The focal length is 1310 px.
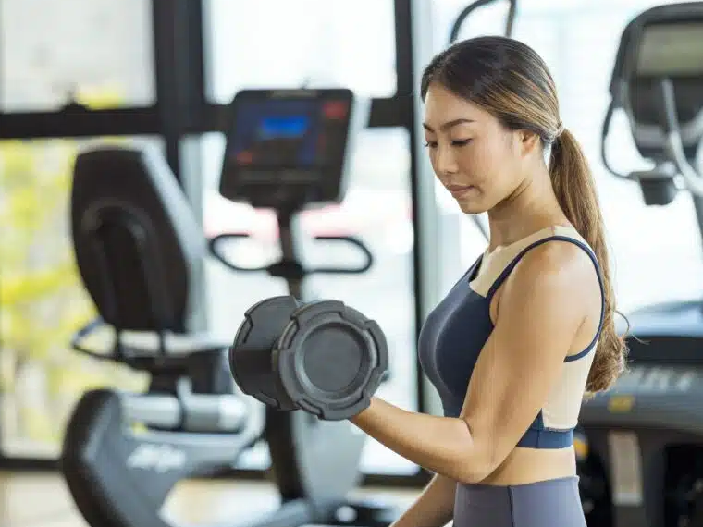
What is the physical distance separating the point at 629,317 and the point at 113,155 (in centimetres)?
145

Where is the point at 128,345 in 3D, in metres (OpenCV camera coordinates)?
(-0.64, 0.23, 3.72)

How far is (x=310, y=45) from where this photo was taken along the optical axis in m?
4.85

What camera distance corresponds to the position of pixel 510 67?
1.68 meters

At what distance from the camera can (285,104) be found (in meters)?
3.85

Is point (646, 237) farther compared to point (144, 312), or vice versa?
point (646, 237)

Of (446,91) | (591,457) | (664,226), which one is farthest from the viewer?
(664,226)

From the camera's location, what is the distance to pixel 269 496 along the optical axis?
15.8 ft

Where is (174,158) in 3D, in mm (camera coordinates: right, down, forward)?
(-668, -396, 4931)

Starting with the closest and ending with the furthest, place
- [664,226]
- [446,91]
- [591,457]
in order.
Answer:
[446,91] < [591,457] < [664,226]

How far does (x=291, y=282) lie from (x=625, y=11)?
153 cm

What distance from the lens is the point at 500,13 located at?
4613 millimetres

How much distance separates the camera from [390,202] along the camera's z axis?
15.7 feet

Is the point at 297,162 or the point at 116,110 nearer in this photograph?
the point at 297,162

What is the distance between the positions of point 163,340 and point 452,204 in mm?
1460

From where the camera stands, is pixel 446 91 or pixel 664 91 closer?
pixel 446 91

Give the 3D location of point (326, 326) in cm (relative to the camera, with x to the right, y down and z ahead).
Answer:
(-3, 7, 139)

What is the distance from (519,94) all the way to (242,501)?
330cm

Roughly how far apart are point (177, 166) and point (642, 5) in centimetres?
178

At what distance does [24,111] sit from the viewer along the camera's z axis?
5081mm

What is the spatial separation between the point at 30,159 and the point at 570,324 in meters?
3.84

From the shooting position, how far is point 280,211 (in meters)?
3.85

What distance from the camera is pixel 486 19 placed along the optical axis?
4.55m
